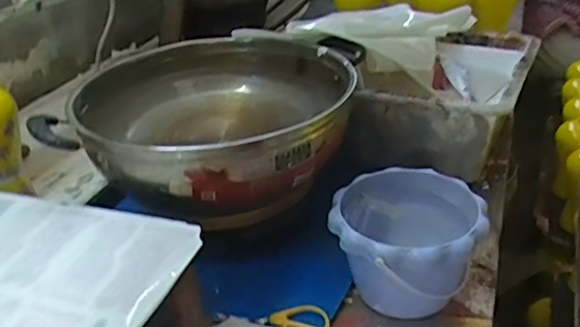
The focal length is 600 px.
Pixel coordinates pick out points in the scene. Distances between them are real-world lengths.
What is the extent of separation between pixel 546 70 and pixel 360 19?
1205mm

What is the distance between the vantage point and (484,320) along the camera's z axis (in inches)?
24.68

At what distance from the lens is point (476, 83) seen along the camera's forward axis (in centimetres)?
83.4

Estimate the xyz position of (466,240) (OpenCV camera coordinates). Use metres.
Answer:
(0.167, 0.073, 0.564)

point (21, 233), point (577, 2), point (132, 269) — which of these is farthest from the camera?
point (577, 2)

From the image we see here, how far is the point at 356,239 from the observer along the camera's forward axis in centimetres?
57.7

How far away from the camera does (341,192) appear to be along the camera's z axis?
25.86 inches

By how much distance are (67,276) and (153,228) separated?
0.299 feet

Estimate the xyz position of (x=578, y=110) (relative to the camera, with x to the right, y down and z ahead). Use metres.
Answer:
(0.696, -0.129, 1.438)

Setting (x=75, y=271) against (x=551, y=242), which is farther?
(x=551, y=242)

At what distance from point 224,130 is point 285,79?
12.3 centimetres

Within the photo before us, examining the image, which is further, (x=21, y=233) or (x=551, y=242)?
(x=551, y=242)

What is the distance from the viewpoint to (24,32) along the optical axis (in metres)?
1.15

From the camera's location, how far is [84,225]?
0.59 meters

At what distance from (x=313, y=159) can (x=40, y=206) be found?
292mm

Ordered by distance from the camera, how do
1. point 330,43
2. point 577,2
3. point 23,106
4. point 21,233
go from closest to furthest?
point 21,233
point 330,43
point 23,106
point 577,2

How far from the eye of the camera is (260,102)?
2.432 ft

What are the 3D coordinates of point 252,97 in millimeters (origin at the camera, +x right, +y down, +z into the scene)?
(-48, -83, 752)

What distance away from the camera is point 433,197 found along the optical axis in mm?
658

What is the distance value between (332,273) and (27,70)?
826mm

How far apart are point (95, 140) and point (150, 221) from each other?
0.11m

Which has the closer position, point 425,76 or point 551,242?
point 425,76

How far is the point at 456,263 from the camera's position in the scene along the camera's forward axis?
578 millimetres
